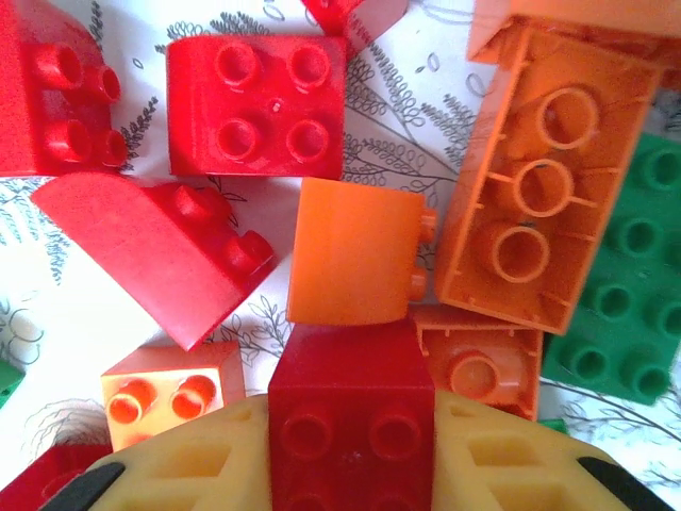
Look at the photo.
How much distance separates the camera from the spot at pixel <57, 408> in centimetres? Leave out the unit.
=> 12.8
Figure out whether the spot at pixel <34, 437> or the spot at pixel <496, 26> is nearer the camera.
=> spot at pixel <496, 26>
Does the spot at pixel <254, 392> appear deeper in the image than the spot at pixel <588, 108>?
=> Yes.
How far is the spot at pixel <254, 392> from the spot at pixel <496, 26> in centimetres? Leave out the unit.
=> 11.5
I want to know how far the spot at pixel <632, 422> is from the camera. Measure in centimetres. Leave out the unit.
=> 12.6
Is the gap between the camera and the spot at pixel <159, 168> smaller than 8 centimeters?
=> No.
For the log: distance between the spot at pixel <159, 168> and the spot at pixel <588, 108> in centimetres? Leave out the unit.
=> 11.0
